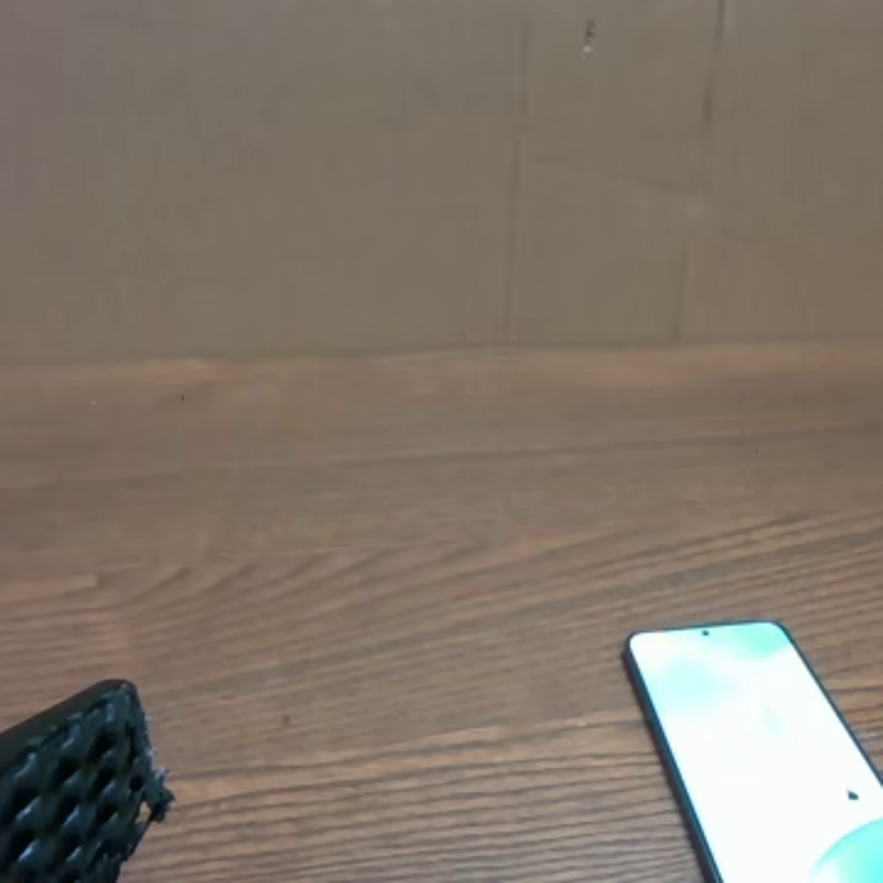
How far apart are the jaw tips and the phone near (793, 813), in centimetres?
22.5
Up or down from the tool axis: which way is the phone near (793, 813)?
down
